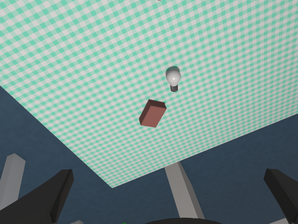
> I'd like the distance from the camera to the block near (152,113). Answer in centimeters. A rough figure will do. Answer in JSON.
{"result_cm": 44}
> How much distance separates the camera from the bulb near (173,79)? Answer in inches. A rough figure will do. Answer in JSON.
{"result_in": 16}
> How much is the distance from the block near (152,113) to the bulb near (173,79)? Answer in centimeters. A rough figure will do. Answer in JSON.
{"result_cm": 8}
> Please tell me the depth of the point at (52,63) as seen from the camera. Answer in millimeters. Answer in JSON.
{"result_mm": 357}
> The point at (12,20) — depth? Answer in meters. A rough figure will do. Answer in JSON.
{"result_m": 0.31}
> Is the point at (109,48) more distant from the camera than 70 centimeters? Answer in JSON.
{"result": false}
